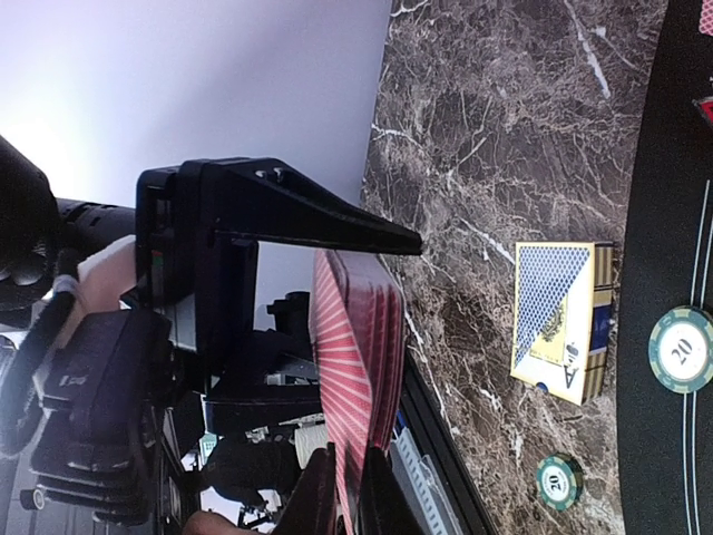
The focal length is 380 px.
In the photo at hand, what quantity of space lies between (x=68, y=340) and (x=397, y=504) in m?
0.083

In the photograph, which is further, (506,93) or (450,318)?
(450,318)

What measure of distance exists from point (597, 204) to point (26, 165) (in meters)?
0.285

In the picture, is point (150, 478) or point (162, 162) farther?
point (162, 162)

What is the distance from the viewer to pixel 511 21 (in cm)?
22.7

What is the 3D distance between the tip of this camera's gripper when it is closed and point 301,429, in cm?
73.8

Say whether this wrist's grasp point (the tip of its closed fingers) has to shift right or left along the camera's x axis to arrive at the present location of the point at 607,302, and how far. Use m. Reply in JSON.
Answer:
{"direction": "right", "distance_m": 0.143}

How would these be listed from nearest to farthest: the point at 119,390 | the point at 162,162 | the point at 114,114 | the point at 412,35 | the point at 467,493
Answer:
the point at 119,390 < the point at 467,493 < the point at 412,35 < the point at 114,114 < the point at 162,162

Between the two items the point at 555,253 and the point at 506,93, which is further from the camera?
the point at 506,93

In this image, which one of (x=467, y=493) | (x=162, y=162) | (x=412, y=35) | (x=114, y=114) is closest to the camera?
(x=467, y=493)

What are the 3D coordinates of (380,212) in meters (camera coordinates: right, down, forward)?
(0.046, -0.074, 0.506)

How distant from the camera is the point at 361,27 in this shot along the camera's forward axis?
0.471 metres

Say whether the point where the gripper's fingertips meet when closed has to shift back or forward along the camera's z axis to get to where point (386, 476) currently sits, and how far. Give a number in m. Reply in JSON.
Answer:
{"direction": "back", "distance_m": 0.018}

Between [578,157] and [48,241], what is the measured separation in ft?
0.918

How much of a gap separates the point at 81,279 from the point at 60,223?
78 mm

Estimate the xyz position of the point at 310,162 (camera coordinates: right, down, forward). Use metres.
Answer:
(-0.056, -0.166, 0.583)

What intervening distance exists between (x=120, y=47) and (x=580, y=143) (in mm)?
554

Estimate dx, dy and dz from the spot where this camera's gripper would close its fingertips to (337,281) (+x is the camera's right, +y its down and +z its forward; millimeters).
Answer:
(-3, -48, 20)

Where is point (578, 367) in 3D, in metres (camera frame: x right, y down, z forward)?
(0.127, 0.054, 0.178)

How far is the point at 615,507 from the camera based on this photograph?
0.508ft

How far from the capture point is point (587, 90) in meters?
0.177

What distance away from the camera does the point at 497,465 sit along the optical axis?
10.68 inches

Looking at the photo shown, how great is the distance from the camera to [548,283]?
20.2 cm

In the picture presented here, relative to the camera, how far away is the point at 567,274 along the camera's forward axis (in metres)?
0.188

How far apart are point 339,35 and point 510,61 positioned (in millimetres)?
324

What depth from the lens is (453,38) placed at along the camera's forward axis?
0.302m

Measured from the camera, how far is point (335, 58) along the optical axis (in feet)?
1.615
